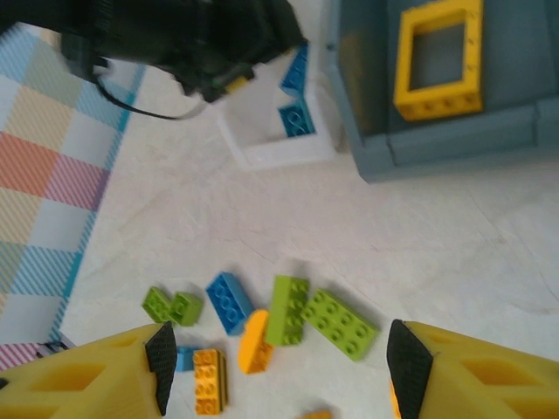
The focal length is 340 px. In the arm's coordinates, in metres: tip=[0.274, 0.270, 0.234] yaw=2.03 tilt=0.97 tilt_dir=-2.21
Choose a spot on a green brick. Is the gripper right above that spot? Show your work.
Green brick: at (346, 329)
Going straight down, the gripper lands at: (441, 340)
Offset right in the image ≈ -0.070 m
Offset up in the image ≈ 0.010 m
Image right, in the arm's axes = (cos(yaw), sin(yaw)) = (cos(2.03), sin(2.03)) = (-0.443, 0.896)
Image up, in the arm's axes = (-sin(yaw), cos(yaw)) = (-0.896, -0.443)
Move = offset right × image right + offset up × image up = -0.070 × (-0.443, 0.896) + 0.010 × (-0.896, -0.443) = (0.022, -0.067) m
Goal = tip + move = (0.274, 0.270) + (0.022, -0.067) = (0.296, 0.203) m
Length of the move = √(0.022² + (-0.067)²) = 0.071 m
Lined up (within 0.02 m)? 0.071 ≥ 0.02, so no
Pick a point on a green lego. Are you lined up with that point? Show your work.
Green lego: at (185, 310)
Going straight down, the gripper lands at: (441, 340)
Offset right in the image ≈ -0.270 m
Offset up in the image ≈ 0.036 m
Image right, in the arm's axes = (cos(yaw), sin(yaw)) = (cos(2.03), sin(2.03)) = (-0.443, 0.896)
Image up, in the arm's axes = (-sin(yaw), cos(yaw)) = (-0.896, -0.443)
Move = offset right × image right + offset up × image up = -0.270 × (-0.443, 0.896) + 0.036 × (-0.896, -0.443) = (0.087, -0.258) m
Goal = tip + move = (0.274, 0.270) + (0.087, -0.258) = (0.361, 0.012) m
Length of the move = √(0.087² + (-0.258)²) = 0.272 m
Lined up (within 0.02 m)? 0.272 ≥ 0.02, so no
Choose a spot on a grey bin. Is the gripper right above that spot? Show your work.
Grey bin: at (517, 124)
Going straight down, the gripper lands at: (441, 340)
Offset right in the image ≈ 0.079 m
Offset up in the image ≈ 0.130 m
Image right, in the arm's axes = (cos(yaw), sin(yaw)) = (cos(2.03), sin(2.03)) = (-0.443, 0.896)
Image up, in the arm's axes = (-sin(yaw), cos(yaw)) = (-0.896, -0.443)
Move = offset right × image right + offset up × image up = 0.079 × (-0.443, 0.896) + 0.130 × (-0.896, -0.443) = (-0.151, 0.013) m
Goal = tip + move = (0.274, 0.270) + (-0.151, 0.013) = (0.123, 0.283) m
Length of the move = √((-0.151)² + 0.013²) = 0.152 m
Lined up (within 0.02 m)? 0.152 ≥ 0.02, so no
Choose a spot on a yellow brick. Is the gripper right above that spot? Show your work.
Yellow brick: at (457, 98)
Going straight down, the gripper lands at: (441, 340)
Offset right in the image ≈ 0.049 m
Offset up in the image ≈ 0.183 m
Image right, in the arm's axes = (cos(yaw), sin(yaw)) = (cos(2.03), sin(2.03)) = (-0.443, 0.896)
Image up, in the arm's axes = (-sin(yaw), cos(yaw)) = (-0.896, -0.443)
Move = offset right × image right + offset up × image up = 0.049 × (-0.443, 0.896) + 0.183 × (-0.896, -0.443) = (-0.186, -0.037) m
Goal = tip + move = (0.274, 0.270) + (-0.186, -0.037) = (0.088, 0.233) m
Length of the move = √((-0.186)² + (-0.037)²) = 0.190 m
Lined up (within 0.02 m)? 0.190 ≥ 0.02, so no
